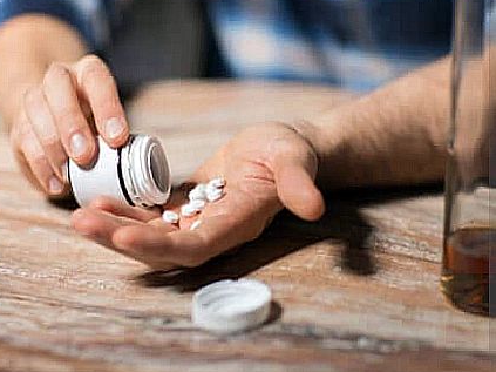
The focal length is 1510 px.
<question>How far is the white pill bottle @ column 124, row 174 from where the picture was taken? Roughly is fine. Answer in a sentence.</question>
<answer>The white pill bottle @ column 124, row 174 sits about 928 millimeters away.</answer>
